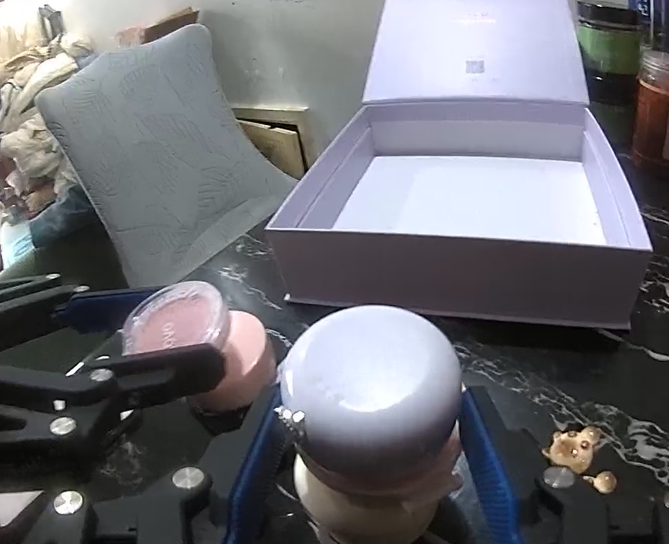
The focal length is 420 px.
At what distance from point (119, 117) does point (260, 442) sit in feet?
2.900

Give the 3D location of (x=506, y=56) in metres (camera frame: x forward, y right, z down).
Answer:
(0.368, 0.171, -0.224)

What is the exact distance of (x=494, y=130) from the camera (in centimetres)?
37.7

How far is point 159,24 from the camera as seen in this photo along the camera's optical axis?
3.057 feet

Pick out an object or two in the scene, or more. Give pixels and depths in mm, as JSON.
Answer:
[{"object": "gold trinket", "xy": [575, 446], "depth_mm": 131}, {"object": "open lilac gift box", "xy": [458, 278], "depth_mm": 230}, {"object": "small cream jar", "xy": [375, 388], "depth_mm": 101}]

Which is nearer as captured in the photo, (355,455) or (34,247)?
(355,455)

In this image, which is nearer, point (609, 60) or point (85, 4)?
point (609, 60)

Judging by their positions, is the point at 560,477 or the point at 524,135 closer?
the point at 560,477

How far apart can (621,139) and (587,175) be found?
0.336 feet

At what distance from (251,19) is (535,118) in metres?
0.809

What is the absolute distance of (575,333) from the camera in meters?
0.218

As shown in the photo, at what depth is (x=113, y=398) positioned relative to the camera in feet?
0.384

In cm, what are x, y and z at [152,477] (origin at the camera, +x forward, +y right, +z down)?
(20.4, -10.6, 11.5)

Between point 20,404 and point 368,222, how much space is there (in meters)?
0.286

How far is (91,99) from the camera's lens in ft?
2.373

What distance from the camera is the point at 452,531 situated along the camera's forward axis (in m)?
0.154

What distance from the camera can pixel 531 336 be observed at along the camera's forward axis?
0.226 meters

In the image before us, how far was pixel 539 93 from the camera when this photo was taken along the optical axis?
0.344m
